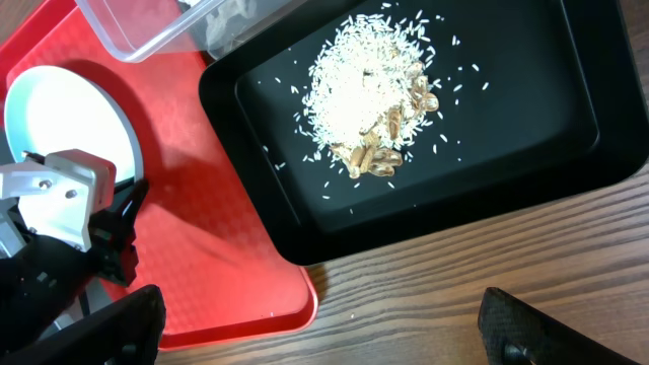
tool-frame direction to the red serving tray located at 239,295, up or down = down
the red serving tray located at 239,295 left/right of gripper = left
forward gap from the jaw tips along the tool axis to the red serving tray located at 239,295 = 8.7in
